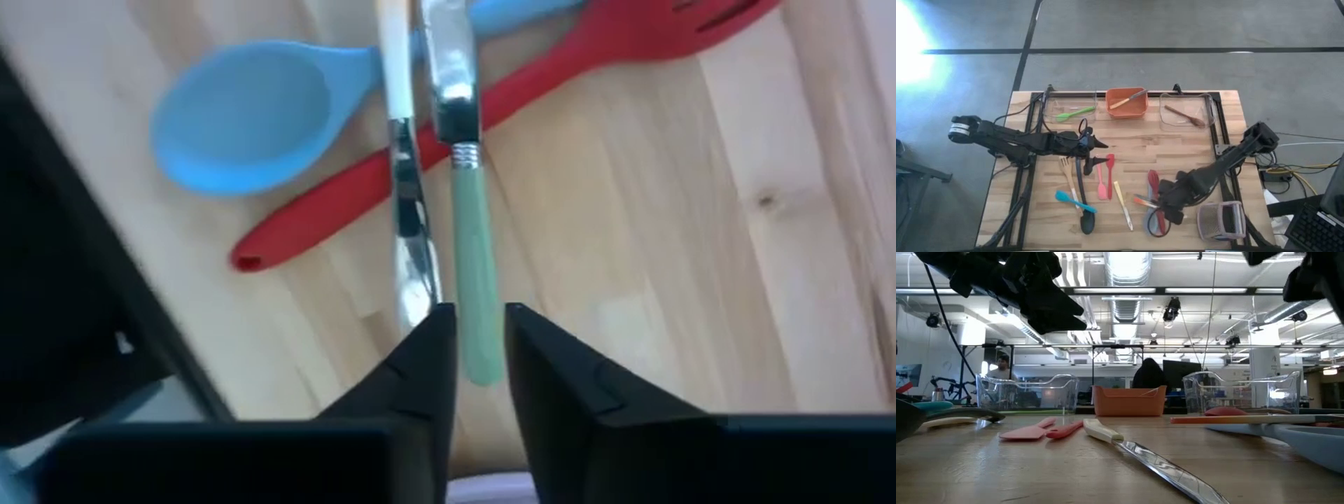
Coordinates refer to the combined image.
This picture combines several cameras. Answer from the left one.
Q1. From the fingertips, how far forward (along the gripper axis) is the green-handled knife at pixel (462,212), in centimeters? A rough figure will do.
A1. Still 8 centimeters.

